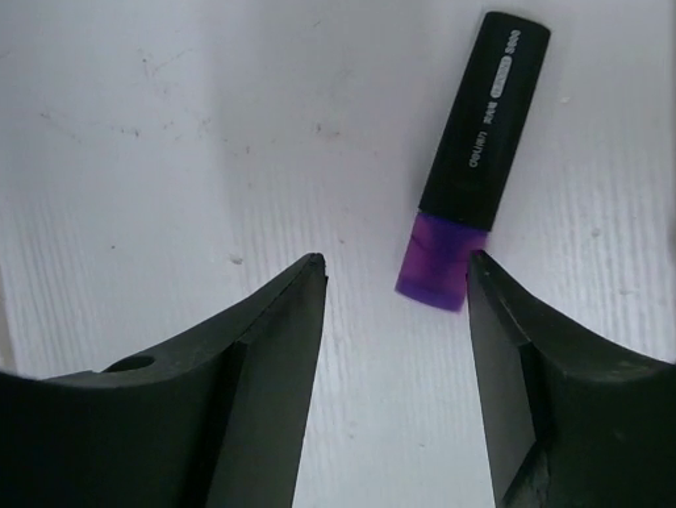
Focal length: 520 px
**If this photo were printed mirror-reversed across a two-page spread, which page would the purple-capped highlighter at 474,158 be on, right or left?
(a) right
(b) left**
b

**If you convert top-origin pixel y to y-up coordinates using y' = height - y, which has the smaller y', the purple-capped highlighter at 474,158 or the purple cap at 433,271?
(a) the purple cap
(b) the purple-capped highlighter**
a

